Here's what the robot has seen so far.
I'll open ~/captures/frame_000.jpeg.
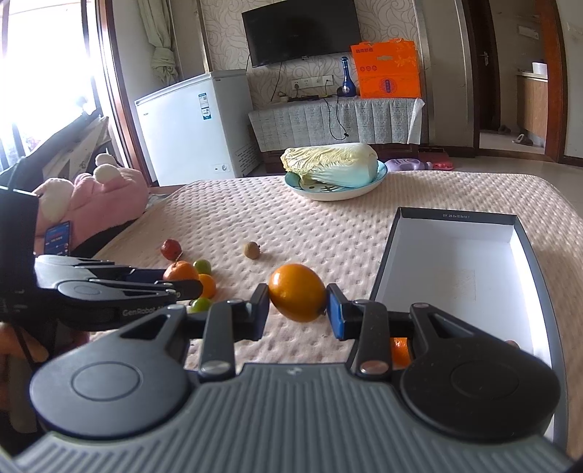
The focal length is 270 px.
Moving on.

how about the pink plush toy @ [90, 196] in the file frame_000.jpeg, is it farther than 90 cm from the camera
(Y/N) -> N
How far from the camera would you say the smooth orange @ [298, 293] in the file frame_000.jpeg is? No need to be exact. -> about 13 cm
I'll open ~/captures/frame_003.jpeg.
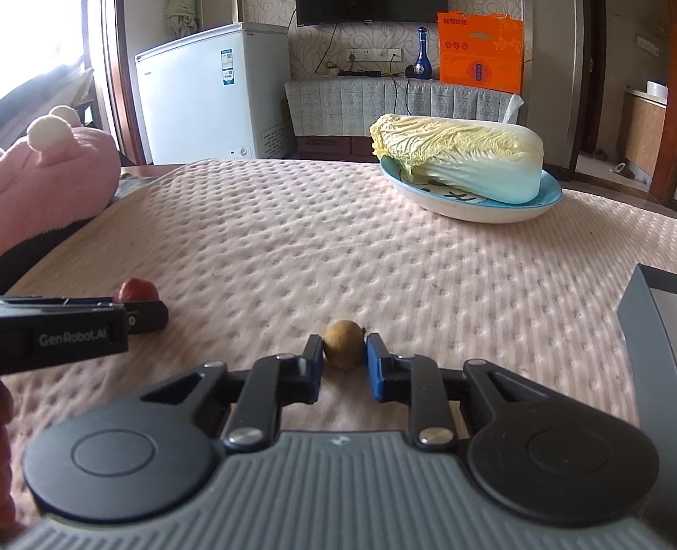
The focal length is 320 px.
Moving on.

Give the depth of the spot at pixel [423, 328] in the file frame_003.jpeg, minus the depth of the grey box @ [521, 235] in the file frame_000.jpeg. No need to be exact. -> -5 cm
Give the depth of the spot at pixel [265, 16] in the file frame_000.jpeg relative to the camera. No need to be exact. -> about 167 cm
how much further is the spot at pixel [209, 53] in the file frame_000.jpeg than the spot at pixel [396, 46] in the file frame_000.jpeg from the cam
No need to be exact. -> about 76 cm
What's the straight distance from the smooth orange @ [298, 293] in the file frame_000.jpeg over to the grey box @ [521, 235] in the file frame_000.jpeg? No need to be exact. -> about 29 cm
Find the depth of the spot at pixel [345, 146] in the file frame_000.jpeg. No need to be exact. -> about 48 cm
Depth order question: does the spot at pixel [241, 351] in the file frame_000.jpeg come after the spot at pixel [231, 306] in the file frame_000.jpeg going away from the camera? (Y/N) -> Y
